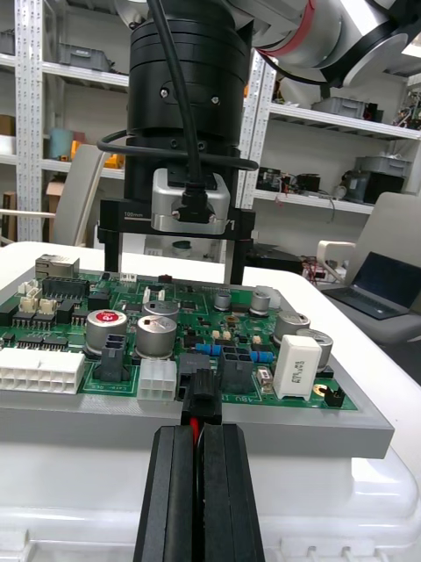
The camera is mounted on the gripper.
the plug at [199, 394] camera distance = 11.1 centimetres
larger camera distance pixel [346, 479] or pixel [389, 88] = Pixel [389, 88]
pixel [365, 104] range from camera = 250.4 centimetres
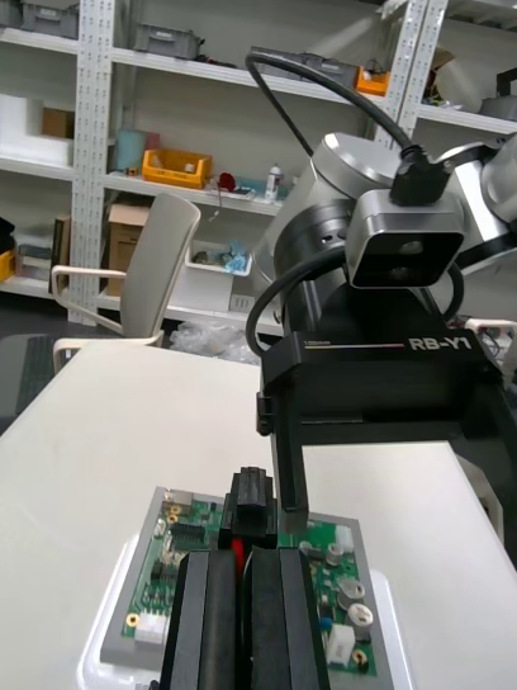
the plug at [251, 500] camera distance = 12.2 centimetres
larger camera distance pixel [238, 609] or pixel [183, 159] = Pixel [183, 159]
pixel [63, 113] range from camera = 269.7 centimetres
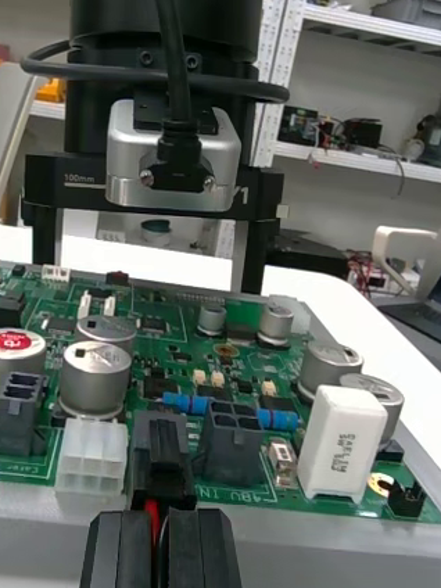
the black plug at [161, 462] camera distance = 11.1 centimetres
larger camera distance pixel [94, 585] or pixel [319, 15] = Pixel [319, 15]
pixel [346, 71] range from camera = 291.2 centimetres
